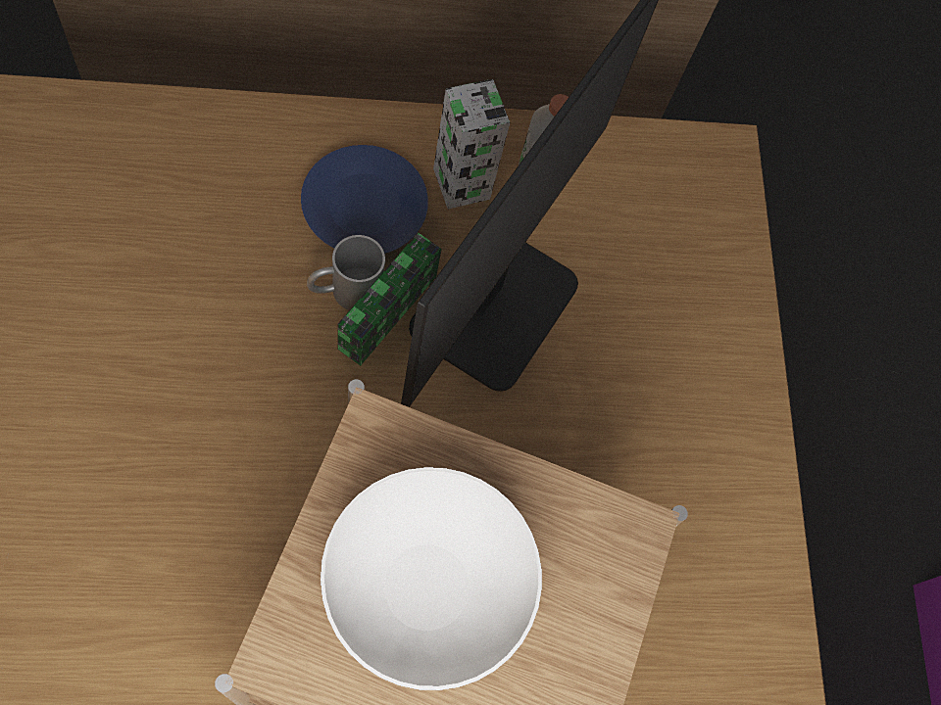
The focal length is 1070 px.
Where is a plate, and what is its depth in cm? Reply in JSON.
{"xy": [365, 197], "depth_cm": 154.9}
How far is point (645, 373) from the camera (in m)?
1.500
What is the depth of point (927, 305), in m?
2.323
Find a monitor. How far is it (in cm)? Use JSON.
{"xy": [503, 235], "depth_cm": 117.8}
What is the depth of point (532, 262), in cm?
153.4
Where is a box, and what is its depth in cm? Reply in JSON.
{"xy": [388, 299], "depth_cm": 140.1}
